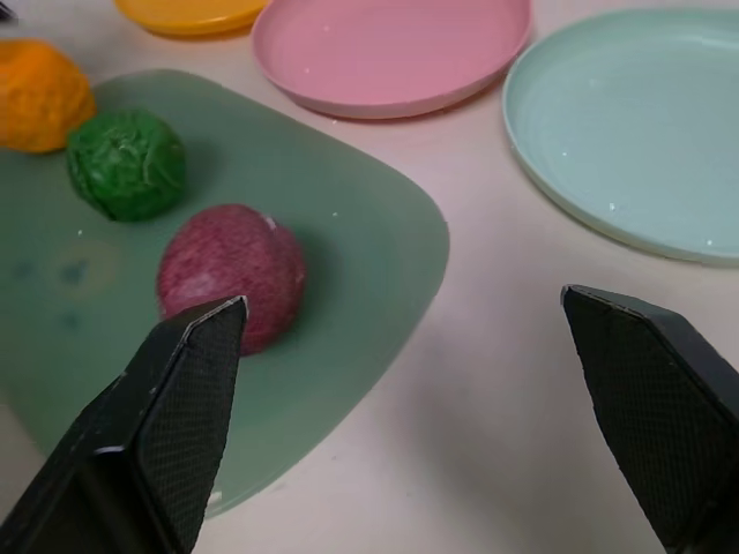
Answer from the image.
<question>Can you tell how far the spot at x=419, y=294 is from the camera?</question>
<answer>About 21.5 cm.</answer>
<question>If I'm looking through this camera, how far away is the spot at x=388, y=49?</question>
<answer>About 32.9 cm.</answer>
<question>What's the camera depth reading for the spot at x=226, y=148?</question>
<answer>About 28.9 cm.</answer>
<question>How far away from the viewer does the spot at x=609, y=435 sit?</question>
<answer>About 8.4 cm.</answer>
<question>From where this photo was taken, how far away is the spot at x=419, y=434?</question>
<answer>About 18.0 cm.</answer>
